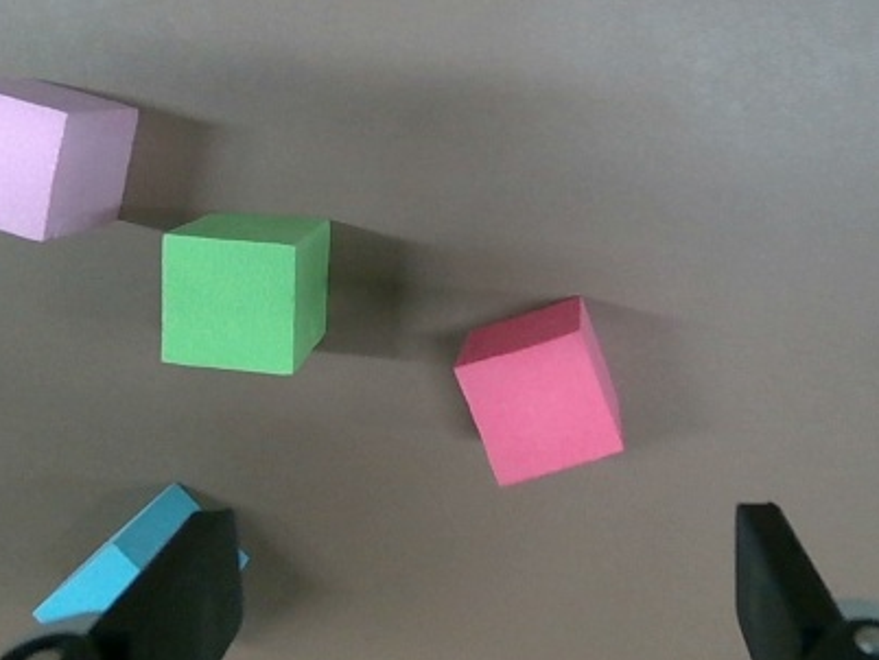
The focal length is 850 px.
If this photo were flipped left-to-right, would the green block at 241,272 appear to the right or left of the pink block at 532,370?
A: right
B: left
=> A
Would the NumPy slice img[:, :img.shape[1] // 2] include the cube at 110,571?
A: yes
B: no
=> A
Does a band rising from the image's bottom edge touch the pink block at 532,370 before it touches the cube at 110,571?
A: yes
B: no
=> B
If the image were flipped so that up becomes down, which side of the cube at 110,571 would the pink block at 532,370 be on, left or right?
A: right
B: left
=> A
A gripper heading camera-left to come level with the green block at 241,272 halts here. Which error is this, overshot or stopped short?
A: stopped short
B: overshot
=> A
Reading the picture as a north-up map, is the cube at 110,571 further north than the green block at 241,272?
A: no
B: yes
=> A
